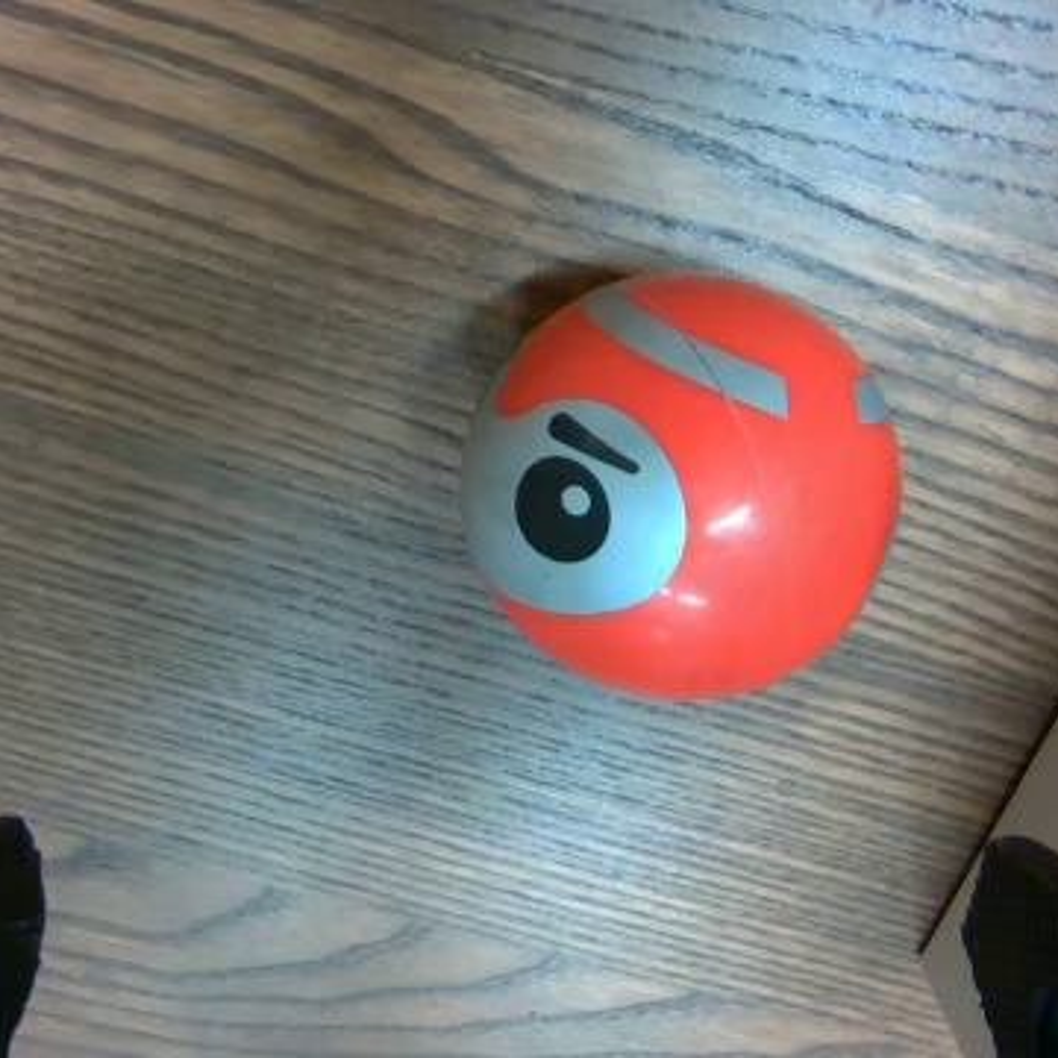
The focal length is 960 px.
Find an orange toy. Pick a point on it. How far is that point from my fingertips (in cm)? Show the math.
Where the fingertips would meet: pixel (502, 869), depth ≈ 9.5 cm
Orange toy: pixel (680, 454), depth ≈ 10.7 cm
Ahead = object depth - fingertip depth = 10.7 - 9.5 = 1.2 cm
Right of the fingertips ≈ 2.0 cm
Down from the fingertips ≈ -4.2 cm
Total distance = sqrt(ahead^2 + right^2 + down^2) = sqrt(1.2^2 + 2.0^2 + (-4.2)^2) = 4.8 cm
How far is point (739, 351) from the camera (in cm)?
11.1
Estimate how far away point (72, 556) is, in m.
0.174
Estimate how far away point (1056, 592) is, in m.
0.170
